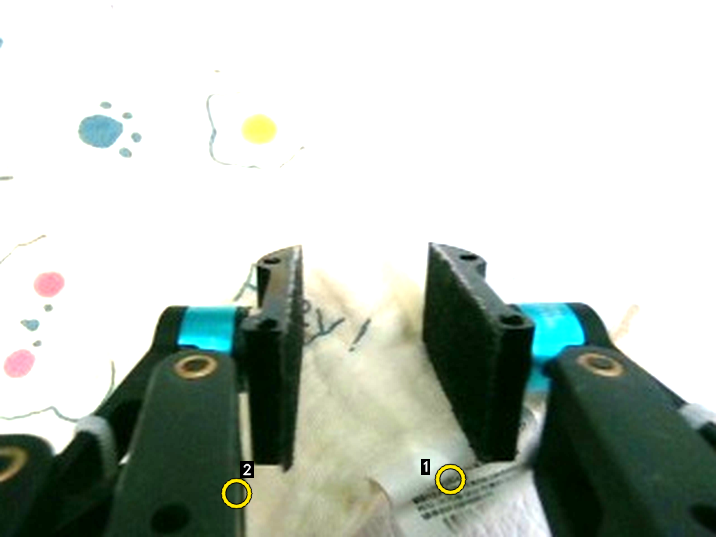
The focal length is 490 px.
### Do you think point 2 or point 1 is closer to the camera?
Point 2.

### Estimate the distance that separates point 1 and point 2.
4.8 cm.

